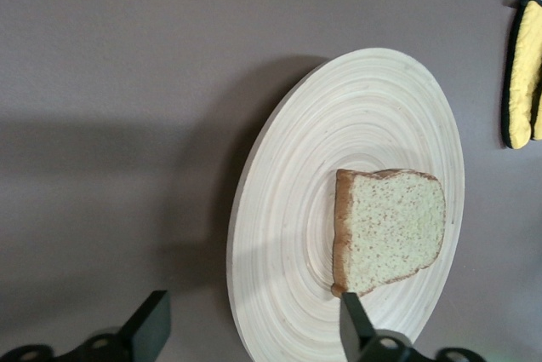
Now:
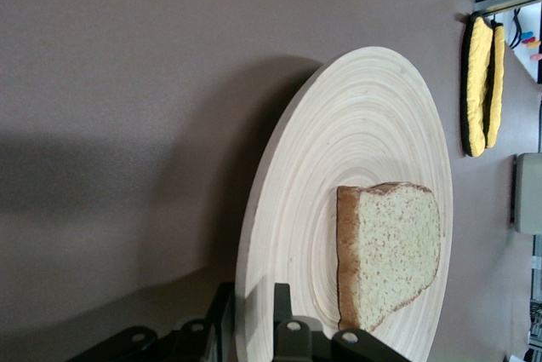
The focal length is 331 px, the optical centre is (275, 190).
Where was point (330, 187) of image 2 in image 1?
[329, 169]
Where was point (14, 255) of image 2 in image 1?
[82, 200]
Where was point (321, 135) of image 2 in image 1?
[318, 124]
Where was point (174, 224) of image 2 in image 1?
[191, 189]
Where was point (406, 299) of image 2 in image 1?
[401, 275]
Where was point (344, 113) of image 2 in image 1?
[343, 106]
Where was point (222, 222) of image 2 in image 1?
[230, 191]
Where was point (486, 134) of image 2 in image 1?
[533, 125]
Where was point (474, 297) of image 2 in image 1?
[506, 292]
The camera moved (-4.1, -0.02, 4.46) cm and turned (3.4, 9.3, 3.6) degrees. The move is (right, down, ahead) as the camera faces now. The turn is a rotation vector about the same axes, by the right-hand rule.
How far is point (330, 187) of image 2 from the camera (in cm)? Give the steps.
Same point in image 1: (329, 169)
Lens distortion: small
With the camera's turn undone = (329, 169) rotated by (-3.4, -9.3, -3.6) degrees = (274, 187)
Disparity in x = 274 - 330 = -56 px
Pixels from centre = 274 - 275 = -1 px
Depth = (focal length * move right - pixels from centre * move ahead) / disparity = (331 * (-4.1) - (-1) * 4.46) / (-56) = (-1357.1 - (-4.46)) / (-56) = -1352.64 / (-56) = 24.2 cm
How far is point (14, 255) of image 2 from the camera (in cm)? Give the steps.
Same point in image 1: (82, 200)
Lens distortion: small
With the camera's turn undone = (82, 200) rotated by (-3.4, -9.3, -3.6) degrees = (2, 238)
Disparity in y = 238 - 255 = -17 px
Pixels from centre = 238 - 190 = 48 px
Depth = (focal length * move down - pixels from centre * move ahead) / disparity = (331 * (-0.02) - 48 * 4.46) / (-17) = (-6.62 - 214.08) / (-17) = -220.7 / (-17) = 13.0 cm
